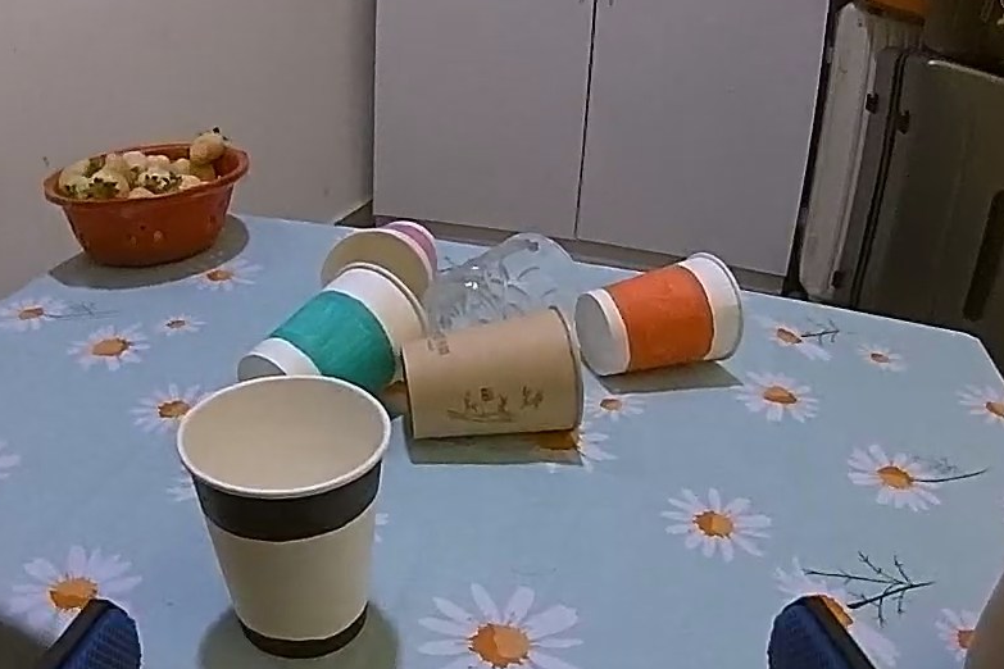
To shrink the gap between the orange cup near (x=682, y=313) and the brown cup near (x=496, y=377), which way in the picture should the orange cup near (x=682, y=313) be slid, left or right? left
If the orange cup near (x=682, y=313) and the brown cup near (x=496, y=377) swapped places, which way would the brown cup near (x=496, y=377) have to move across the image, right or left? right
